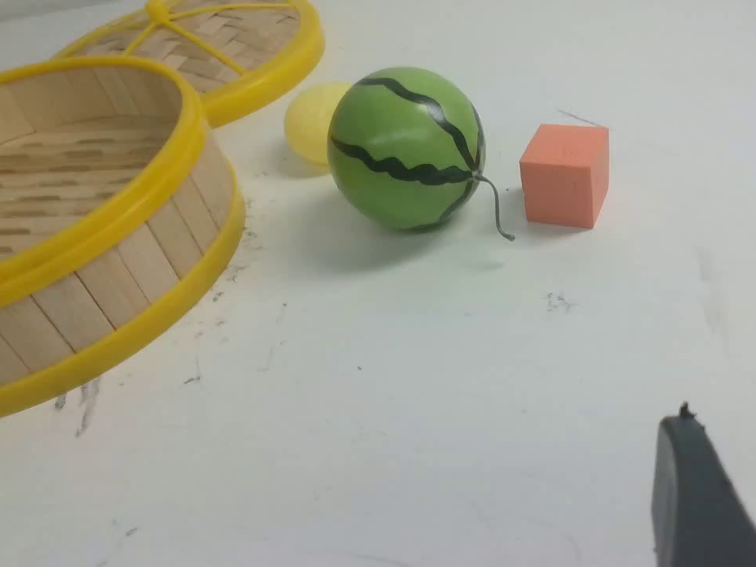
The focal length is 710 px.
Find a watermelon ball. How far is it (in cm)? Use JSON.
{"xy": [405, 150], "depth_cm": 31.8}
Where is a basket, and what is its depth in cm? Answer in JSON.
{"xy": [119, 299], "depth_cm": 31.6}
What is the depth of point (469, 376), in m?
0.29
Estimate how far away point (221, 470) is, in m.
0.28
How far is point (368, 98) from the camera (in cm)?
32.3
